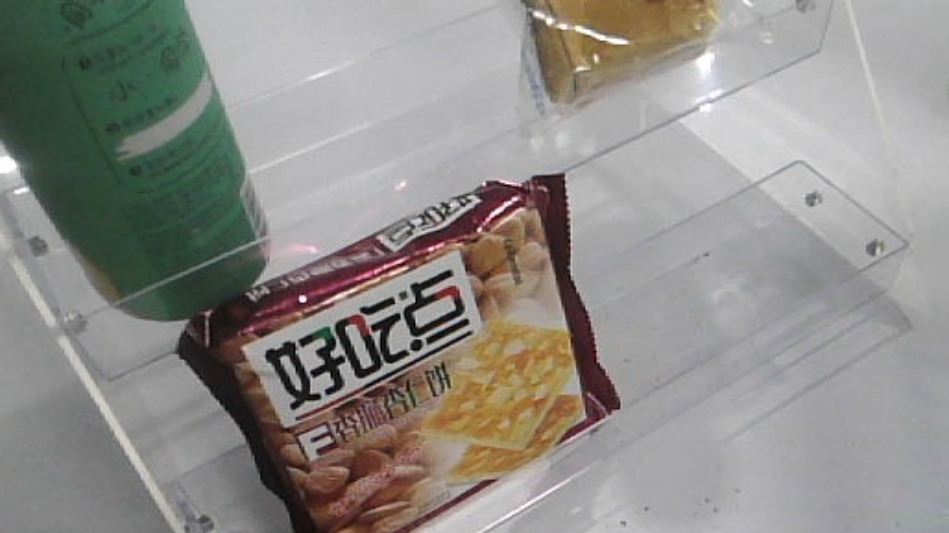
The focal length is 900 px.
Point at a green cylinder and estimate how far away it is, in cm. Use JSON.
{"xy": [124, 139], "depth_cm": 26.8}
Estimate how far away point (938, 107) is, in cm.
55.8
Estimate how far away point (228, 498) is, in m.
0.404
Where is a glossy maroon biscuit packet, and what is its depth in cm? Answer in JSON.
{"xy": [401, 360], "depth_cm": 32.4}
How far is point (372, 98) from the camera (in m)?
0.564
